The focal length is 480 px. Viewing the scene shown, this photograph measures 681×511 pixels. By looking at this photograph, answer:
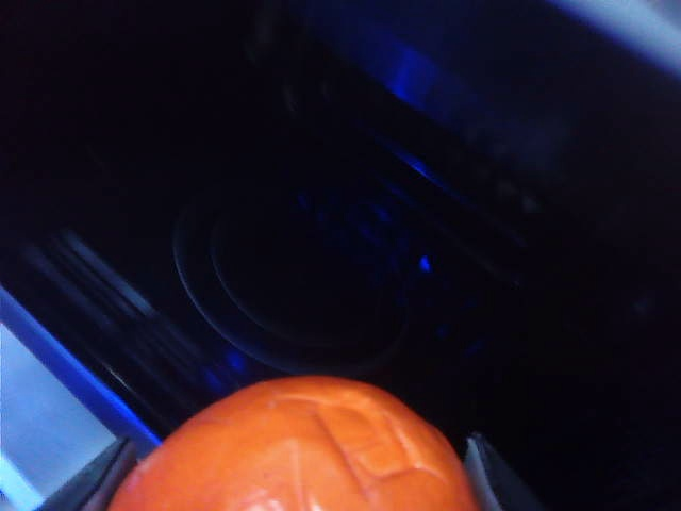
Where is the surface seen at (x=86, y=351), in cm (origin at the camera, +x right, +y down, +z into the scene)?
(-11.1, 4.2, 20.8)

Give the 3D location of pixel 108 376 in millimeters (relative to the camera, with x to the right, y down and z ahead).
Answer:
(-101, 52, 206)

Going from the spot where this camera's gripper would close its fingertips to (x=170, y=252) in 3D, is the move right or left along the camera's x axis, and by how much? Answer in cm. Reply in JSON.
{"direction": "left", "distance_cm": 8.7}

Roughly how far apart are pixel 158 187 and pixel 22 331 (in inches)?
4.29

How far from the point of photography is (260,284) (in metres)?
0.28

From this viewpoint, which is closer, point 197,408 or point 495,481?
point 495,481

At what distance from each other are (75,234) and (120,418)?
98 millimetres

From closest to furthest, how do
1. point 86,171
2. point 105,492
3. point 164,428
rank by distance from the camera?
point 105,492 → point 164,428 → point 86,171

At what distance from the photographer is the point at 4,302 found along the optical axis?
0.22 m

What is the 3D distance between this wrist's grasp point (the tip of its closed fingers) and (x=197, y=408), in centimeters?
13.3

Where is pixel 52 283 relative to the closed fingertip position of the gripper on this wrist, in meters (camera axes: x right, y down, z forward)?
(-0.125, -0.024, 0.126)

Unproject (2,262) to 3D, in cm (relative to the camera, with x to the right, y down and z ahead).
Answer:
(-15.5, 0.4, 21.9)

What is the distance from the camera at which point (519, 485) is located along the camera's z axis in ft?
0.27

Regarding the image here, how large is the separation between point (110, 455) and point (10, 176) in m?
0.22

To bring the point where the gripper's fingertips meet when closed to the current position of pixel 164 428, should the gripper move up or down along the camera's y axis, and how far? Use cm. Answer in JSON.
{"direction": "down", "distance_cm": 3.5}

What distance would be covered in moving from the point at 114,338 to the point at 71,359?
0.060 feet

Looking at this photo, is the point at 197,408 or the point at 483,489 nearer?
the point at 483,489

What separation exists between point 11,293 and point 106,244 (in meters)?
0.05

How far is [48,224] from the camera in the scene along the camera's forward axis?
0.24m

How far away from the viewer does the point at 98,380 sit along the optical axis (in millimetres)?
205

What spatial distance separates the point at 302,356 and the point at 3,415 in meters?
0.13

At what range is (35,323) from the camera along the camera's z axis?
210 millimetres

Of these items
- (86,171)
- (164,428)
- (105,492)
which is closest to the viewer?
(105,492)

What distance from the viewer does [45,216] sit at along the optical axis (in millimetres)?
243

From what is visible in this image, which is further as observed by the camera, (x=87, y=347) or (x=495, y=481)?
(x=87, y=347)

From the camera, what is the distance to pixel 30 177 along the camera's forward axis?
252 mm

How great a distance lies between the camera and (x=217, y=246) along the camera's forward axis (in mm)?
282
